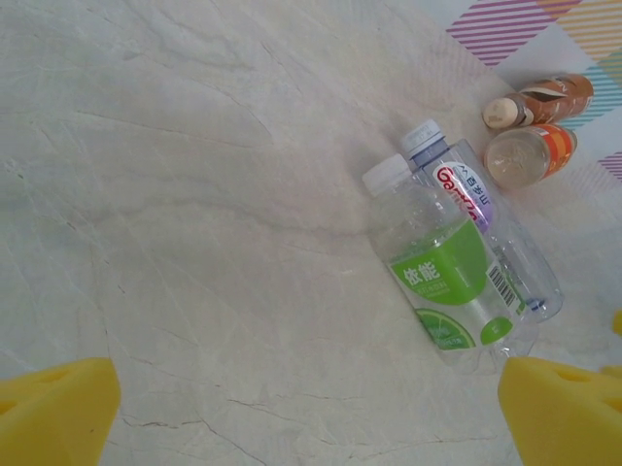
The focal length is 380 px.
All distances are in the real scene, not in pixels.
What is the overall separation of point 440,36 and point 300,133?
0.940 ft

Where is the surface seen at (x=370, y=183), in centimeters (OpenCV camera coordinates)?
(4.6, -3.5, 26.7)

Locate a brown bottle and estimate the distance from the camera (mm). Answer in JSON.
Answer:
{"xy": [544, 97], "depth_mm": 432}

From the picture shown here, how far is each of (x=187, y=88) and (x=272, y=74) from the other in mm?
73

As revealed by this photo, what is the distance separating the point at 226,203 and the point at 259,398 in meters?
0.11

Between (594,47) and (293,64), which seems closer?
(293,64)

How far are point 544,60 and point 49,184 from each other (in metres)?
0.56

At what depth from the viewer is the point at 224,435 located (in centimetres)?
18.9

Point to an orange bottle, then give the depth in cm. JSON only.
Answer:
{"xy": [530, 155], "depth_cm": 35.9}

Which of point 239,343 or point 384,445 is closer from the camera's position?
point 239,343

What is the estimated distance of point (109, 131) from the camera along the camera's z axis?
8.22 inches

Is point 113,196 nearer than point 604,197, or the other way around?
point 113,196

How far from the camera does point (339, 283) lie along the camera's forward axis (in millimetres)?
256

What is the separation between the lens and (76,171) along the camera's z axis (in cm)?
19.3

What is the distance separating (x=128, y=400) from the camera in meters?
0.17

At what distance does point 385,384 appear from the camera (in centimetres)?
24.9

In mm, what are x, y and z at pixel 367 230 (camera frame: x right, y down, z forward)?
(47, -3, 285)

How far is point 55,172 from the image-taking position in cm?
18.8

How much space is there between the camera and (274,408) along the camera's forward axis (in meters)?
0.21
